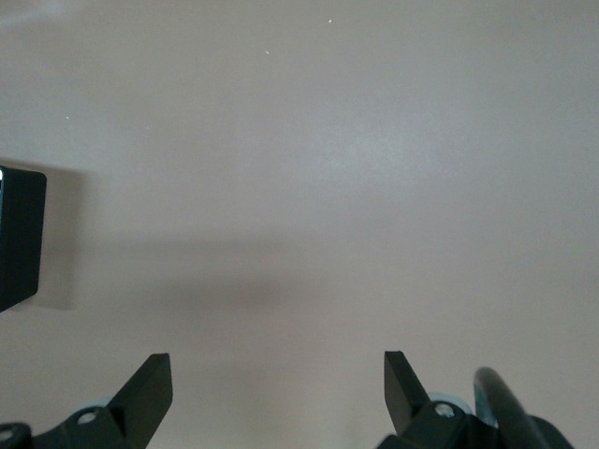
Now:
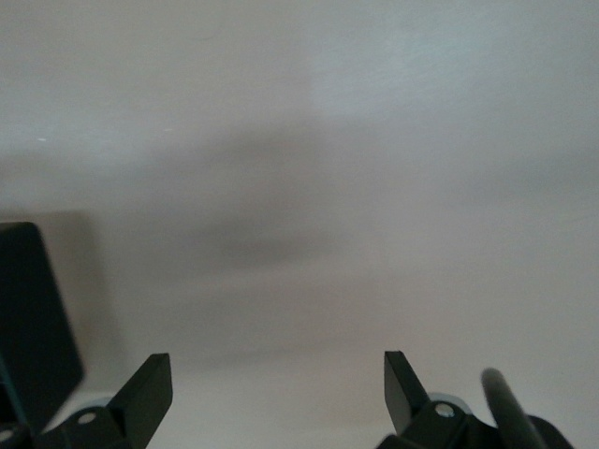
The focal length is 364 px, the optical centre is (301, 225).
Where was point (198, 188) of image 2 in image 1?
[158, 168]
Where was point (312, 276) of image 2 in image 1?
[217, 238]
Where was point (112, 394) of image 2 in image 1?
[54, 307]
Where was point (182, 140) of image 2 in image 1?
[155, 138]
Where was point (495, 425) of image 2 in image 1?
on the gripper
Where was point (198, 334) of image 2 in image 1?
[132, 269]
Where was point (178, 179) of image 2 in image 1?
[147, 160]
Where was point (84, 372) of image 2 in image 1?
[38, 287]
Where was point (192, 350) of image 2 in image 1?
[124, 280]
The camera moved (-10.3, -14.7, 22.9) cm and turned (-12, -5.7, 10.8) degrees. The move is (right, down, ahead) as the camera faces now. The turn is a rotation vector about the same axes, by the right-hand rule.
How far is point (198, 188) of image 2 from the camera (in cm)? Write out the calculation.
Same point in image 1: (158, 168)
Lens distortion: small
With the camera's turn undone = (158, 168) rotated by (12, 5.7, -10.8) degrees = (177, 116)
Disparity in y = 116 - 188 = -72 px
Pixels from centre = 116 - 225 = -109 px
Depth = (focal length × move down - pixels from centre × move ahead) / disparity = (364 × (-14.7) - (-109) × 22.9) / (-72) = (-5350.8 - (-2496.1)) / (-72) = -2854.7 / (-72) = 39.6 cm
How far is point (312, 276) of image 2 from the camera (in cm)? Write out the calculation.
Same point in image 1: (217, 238)
Lens distortion: small
With the camera's turn undone = (217, 238) rotated by (12, 5.7, -10.8) degrees = (250, 174)
Disparity in y = 174 - 276 = -102 px
Pixels from centre = 174 - 225 = -51 px
Depth = (focal length × move down - pixels from centre × move ahead) / disparity = (364 × (-14.7) - (-51) × 22.9) / (-102) = (-5350.8 - (-1167.9)) / (-102) = -4182.9 / (-102) = 41.0 cm
